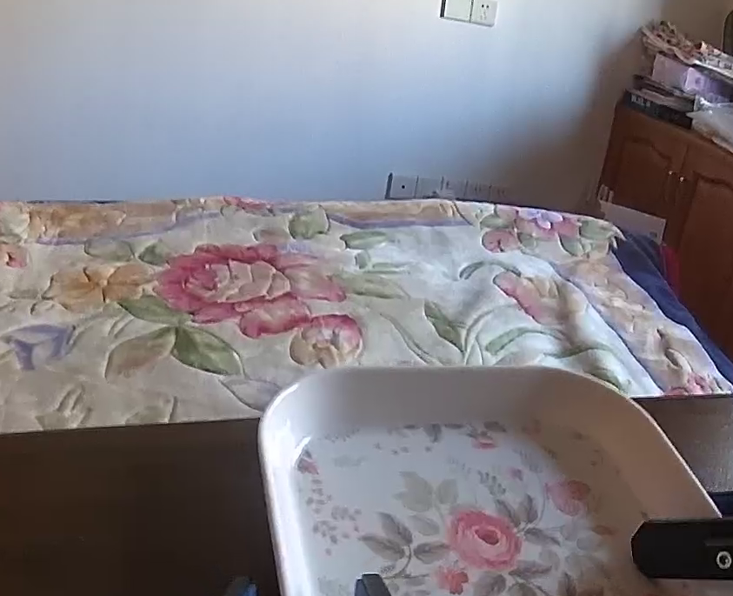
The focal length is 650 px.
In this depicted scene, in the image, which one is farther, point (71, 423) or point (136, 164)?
point (136, 164)

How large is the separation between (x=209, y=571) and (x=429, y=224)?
3.486ft

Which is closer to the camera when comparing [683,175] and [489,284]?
[489,284]

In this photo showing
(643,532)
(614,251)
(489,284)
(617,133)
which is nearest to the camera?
(643,532)

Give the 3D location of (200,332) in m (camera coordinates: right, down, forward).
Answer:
(-0.202, 0.039, 0.777)

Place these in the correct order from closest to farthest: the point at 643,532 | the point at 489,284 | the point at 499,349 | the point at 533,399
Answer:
the point at 643,532, the point at 533,399, the point at 499,349, the point at 489,284

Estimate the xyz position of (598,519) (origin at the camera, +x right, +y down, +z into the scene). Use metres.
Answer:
(0.078, 0.070, 0.196)

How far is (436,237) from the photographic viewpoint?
1164 millimetres

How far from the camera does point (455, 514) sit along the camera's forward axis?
0.624ft

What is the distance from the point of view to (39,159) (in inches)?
65.94

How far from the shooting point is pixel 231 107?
1777 mm

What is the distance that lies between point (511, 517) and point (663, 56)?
82.30 inches

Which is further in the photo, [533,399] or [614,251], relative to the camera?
[614,251]

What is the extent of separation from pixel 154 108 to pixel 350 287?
1089 mm

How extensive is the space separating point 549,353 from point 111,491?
766 mm

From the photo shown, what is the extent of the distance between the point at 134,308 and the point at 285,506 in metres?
0.686

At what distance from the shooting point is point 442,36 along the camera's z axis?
1.832m

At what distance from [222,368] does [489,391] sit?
53.6 cm

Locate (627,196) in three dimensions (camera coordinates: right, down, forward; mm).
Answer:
(861, -370, 2031)

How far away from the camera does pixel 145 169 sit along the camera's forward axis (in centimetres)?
178.7

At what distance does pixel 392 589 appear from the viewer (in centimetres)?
16.3

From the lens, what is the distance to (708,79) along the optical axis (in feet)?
5.782

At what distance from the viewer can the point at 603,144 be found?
83.22 inches
